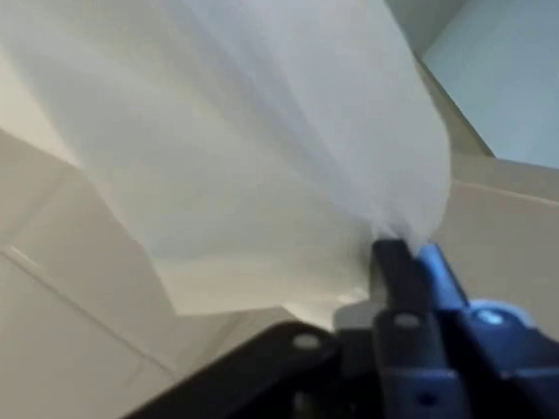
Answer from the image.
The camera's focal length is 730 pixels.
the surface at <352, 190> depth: 0.165 meters
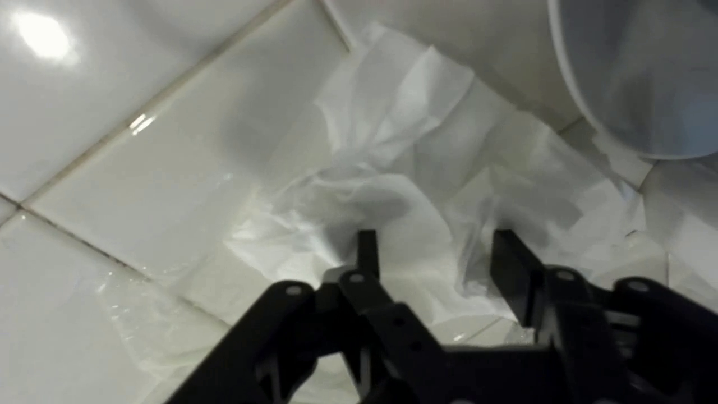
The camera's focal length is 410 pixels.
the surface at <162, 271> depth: 0.162 meters
